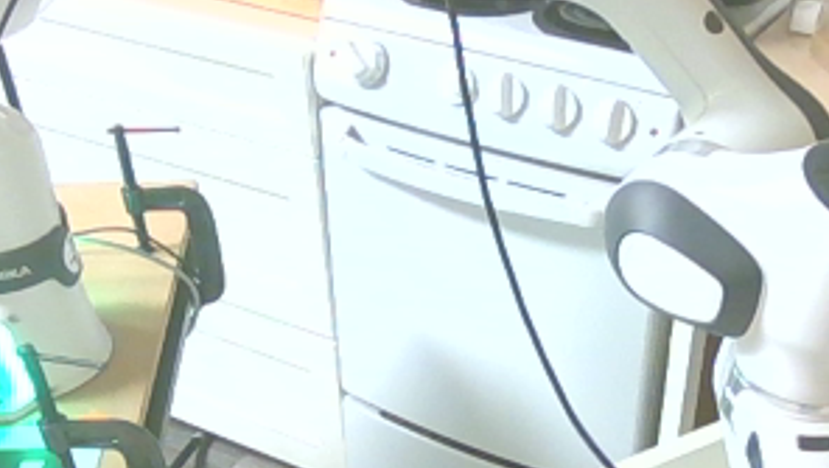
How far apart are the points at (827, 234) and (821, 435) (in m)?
0.13
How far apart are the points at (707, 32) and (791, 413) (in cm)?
23.4
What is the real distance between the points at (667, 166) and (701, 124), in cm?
5.9
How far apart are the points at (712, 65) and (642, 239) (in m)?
0.14
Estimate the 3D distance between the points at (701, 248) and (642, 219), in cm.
3.8
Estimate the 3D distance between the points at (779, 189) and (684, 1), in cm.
15.4
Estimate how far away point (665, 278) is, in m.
0.62
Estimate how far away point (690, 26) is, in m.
0.66
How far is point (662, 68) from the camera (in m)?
0.69
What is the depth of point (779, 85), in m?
0.68
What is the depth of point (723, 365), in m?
0.79
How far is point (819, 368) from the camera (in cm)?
61.8
